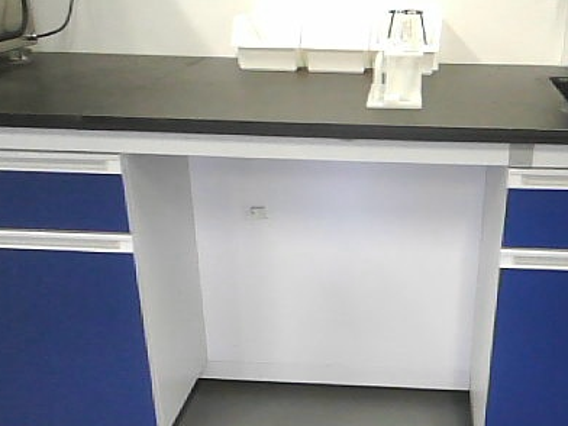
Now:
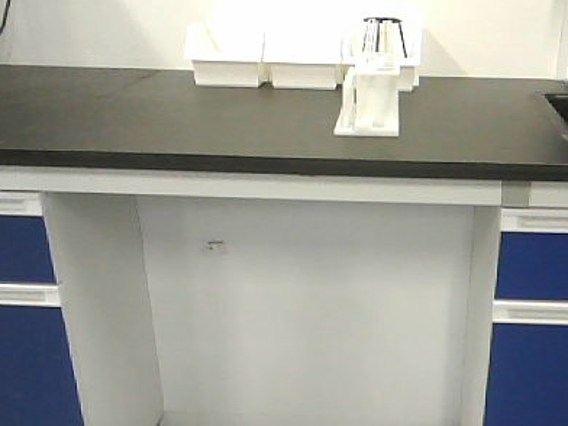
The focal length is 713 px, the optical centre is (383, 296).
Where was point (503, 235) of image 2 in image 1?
[509, 191]
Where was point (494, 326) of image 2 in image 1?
[501, 272]
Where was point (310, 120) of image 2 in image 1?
[345, 96]
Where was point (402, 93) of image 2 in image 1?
[423, 75]
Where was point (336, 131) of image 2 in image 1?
[368, 104]
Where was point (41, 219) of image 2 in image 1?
[120, 177]
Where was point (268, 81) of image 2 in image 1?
[304, 66]
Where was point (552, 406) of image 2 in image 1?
[551, 342]
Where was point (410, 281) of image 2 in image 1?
[428, 243]
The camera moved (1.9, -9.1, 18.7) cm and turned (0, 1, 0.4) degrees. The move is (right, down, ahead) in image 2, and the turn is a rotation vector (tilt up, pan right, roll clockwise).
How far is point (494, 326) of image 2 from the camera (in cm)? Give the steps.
In image 1: (501, 272)
Lens distortion: small
Without the rotation = (501, 272) rotated by (0, -1, -0.4) degrees = (488, 271)
Disparity in y = 271 - 326 = -55 px
Pixels from centre = 271 - 296 = -25 px
Depth = (focal length * move down - pixels from centre * move ahead) / disparity = (713 * (-9.1) - (-25) * 18.7) / (-55) = (-6488.3 - (-467.5)) / (-55) = -6020.8 / (-55) = 109.5 cm
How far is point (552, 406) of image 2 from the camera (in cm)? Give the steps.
In image 1: (551, 342)
Lens distortion: small
Without the rotation = (551, 342) rotated by (0, -1, -0.4) degrees = (538, 341)
Disparity in y = 341 - 406 = -65 px
Pixels from centre = 341 - 296 = 45 px
Depth = (focal length * move down - pixels from centre * move ahead) / disparity = (713 * (-9.1) - 45 * 18.7) / (-65) = (-6488.3 - 841.5) / (-65) = -7329.8 / (-65) = 112.8 cm
